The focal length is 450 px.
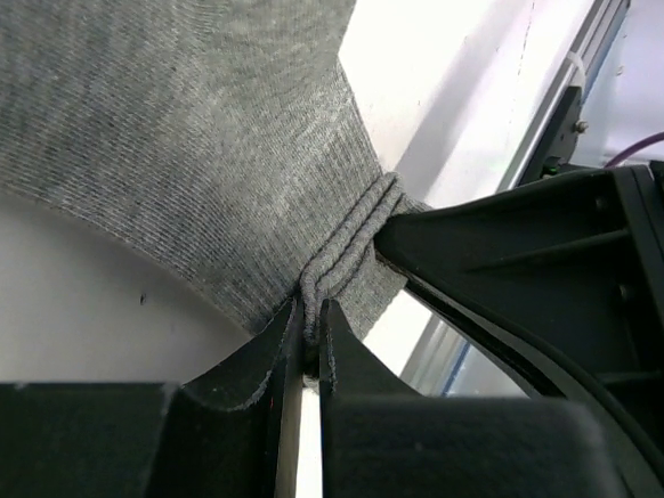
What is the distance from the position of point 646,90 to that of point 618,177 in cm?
53.4

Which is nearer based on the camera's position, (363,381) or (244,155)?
(363,381)

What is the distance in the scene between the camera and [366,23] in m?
0.145

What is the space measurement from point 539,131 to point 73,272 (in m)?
0.338

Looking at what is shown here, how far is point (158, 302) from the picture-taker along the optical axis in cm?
11.1

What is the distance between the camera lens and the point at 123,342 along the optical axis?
0.350 ft

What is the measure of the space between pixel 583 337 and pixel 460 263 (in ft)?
0.135

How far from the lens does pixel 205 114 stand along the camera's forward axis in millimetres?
106

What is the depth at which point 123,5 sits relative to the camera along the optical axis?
8.4 centimetres

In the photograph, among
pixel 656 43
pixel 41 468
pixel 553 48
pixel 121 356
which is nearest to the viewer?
pixel 41 468

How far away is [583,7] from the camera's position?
0.352m

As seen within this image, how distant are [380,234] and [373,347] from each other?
7.6cm

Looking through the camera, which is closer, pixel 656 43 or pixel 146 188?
pixel 146 188

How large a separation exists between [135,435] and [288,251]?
0.107 metres

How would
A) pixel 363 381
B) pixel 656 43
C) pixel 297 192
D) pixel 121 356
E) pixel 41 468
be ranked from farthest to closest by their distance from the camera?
pixel 656 43, pixel 297 192, pixel 121 356, pixel 363 381, pixel 41 468

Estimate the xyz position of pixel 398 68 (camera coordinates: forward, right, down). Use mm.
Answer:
(168, 25, -68)

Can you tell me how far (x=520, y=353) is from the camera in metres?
0.141

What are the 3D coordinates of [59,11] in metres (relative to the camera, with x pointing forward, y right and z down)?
(0.077, -0.047, -0.041)

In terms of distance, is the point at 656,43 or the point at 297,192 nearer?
the point at 297,192

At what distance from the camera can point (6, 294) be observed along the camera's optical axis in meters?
0.084

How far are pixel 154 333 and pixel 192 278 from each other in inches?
0.67

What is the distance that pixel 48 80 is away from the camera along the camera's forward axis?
0.264ft

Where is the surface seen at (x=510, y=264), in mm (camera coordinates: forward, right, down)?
(140, 56, 5)
